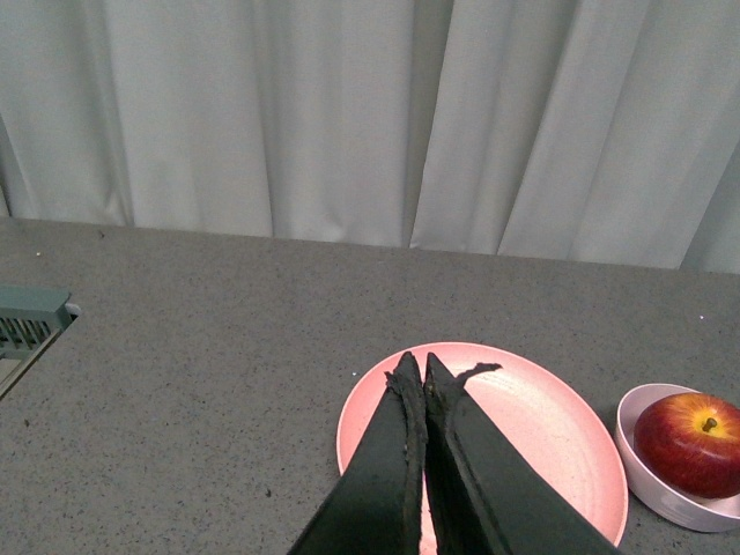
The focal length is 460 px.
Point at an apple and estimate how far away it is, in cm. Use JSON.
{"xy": [687, 433], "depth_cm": 34.0}
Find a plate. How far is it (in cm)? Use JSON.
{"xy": [544, 416], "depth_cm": 42.0}
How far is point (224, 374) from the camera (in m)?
0.46
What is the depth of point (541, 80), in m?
0.53
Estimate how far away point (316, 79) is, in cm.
54.8
